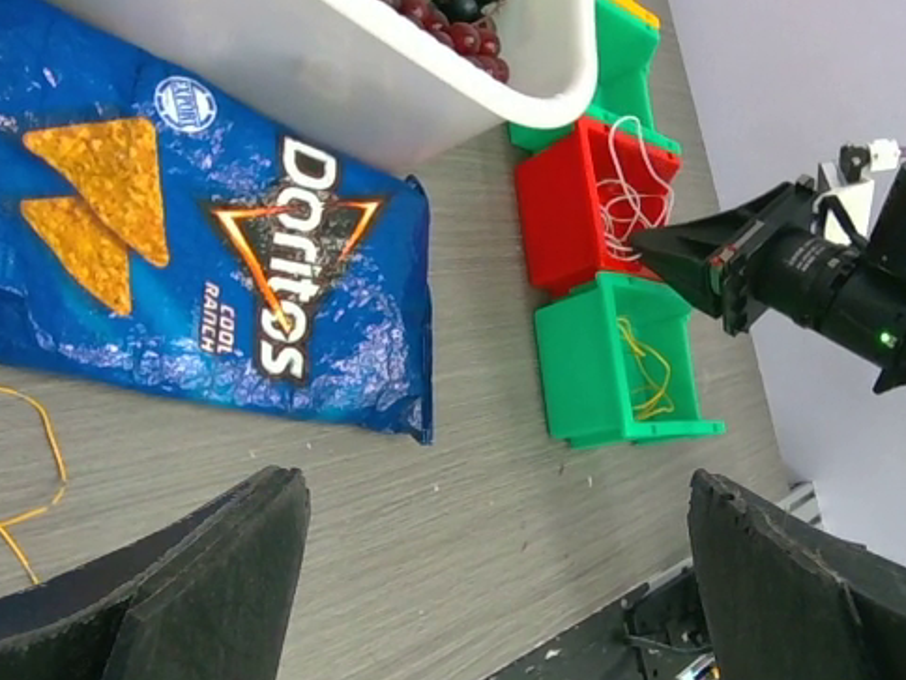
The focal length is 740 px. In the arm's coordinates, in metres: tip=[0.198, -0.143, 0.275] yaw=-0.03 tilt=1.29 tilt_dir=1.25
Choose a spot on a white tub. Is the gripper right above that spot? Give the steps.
White tub: pixel (259, 15)
Where the gripper would land: (94, 555)
Gap right in the image ≈ 0.004 m
Gap up in the image ≈ 0.229 m
Image right, in the arm's axes = (cos(yaw), sin(yaw)) = (cos(-0.03), sin(-0.03)) = (1.000, -0.030)
Image up, in the arm's axes = (-sin(yaw), cos(yaw)) = (0.030, 1.000)
Move = gap right · image right + gap up · image up = 0.004 · (1.000, -0.030) + 0.229 · (0.030, 1.000) = (0.011, 0.229) m
Goal = tip + move = (0.198, -0.143) + (0.011, 0.229) = (0.209, 0.086) m
Length of the move = √(0.011² + 0.229²) = 0.229 m
Lined up (within 0.02 m)? 0.229 ≥ 0.02, so no
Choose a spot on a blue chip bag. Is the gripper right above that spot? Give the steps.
Blue chip bag: pixel (122, 229)
Where the gripper would land: (94, 555)
Gap right in the image ≈ -0.015 m (measured in the arm's xy plane; from this camera angle, the point appears right of the landing spot)
Gap up in the image ≈ 0.148 m
Image right, in the arm's axes = (cos(yaw), sin(yaw)) = (cos(-0.03), sin(-0.03)) = (1.000, -0.030)
Image up, in the arm's axes = (-sin(yaw), cos(yaw)) = (0.030, 1.000)
Move = gap right · image right + gap up · image up = -0.015 · (1.000, -0.030) + 0.148 · (0.030, 1.000) = (-0.011, 0.148) m
Goal = tip + move = (0.198, -0.143) + (-0.011, 0.148) = (0.187, 0.005) m
Length of the move = √((-0.011)² + 0.148²) = 0.148 m
Lined up (within 0.02 m)? 0.148 ≥ 0.02, so no
